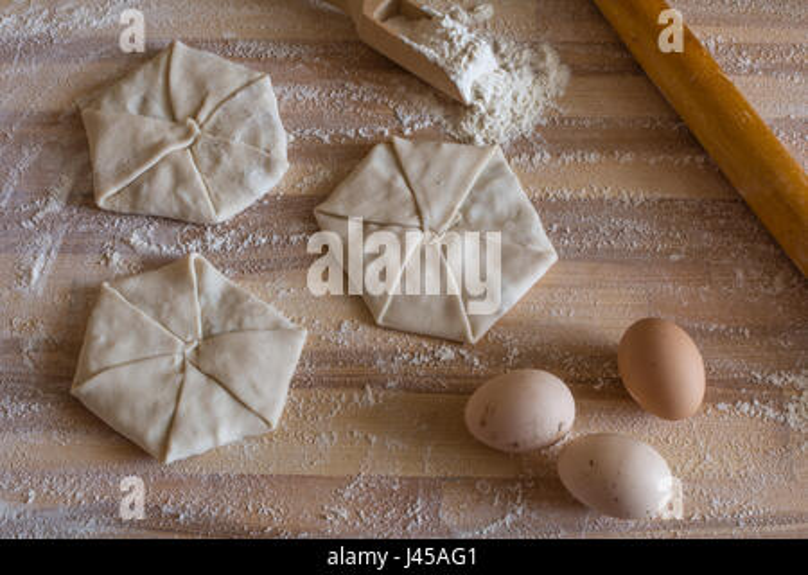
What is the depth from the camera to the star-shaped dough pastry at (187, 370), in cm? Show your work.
Edges: (96, 297), (277, 426)
Actual size across the line of sight ≈ 11.4 cm
Size in pixels = √((277 − 96)² + (426 − 297)²) = 222 px
Focal length ≈ 1190 px
Depth = focal length × actual size ÷ size in pixels = 1190 × 11.4 ÷ 222 = 61.1 cm
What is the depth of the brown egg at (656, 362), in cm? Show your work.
Edges: (661, 317), (662, 419)
Actual size across the line of sight ≈ 5.0 cm
Size in pixels = √((662 − 661)² + (419 − 317)²) = 102 px
Depth = focal length × actual size ÷ size in pixels = 1190 × 5.0 ÷ 102 = 58.3 cm
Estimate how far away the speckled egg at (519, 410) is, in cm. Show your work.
Edges: (463, 412), (576, 411)
Actual size across the line of sight ≈ 5.5 cm
Size in pixels = √((576 − 463)² + (412 − 411)²) = 113 px
Depth = focal length × actual size ÷ size in pixels = 1190 × 5.5 ÷ 113 = 57.9 cm
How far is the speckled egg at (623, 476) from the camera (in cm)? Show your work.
Edges: (557, 457), (676, 491)
Actual size across the line of sight ≈ 6.0 cm
Size in pixels = √((676 − 557)² + (491 − 457)²) = 124 px
Depth = focal length × actual size ÷ size in pixels = 1190 × 6.0 ÷ 124 = 57.6 cm
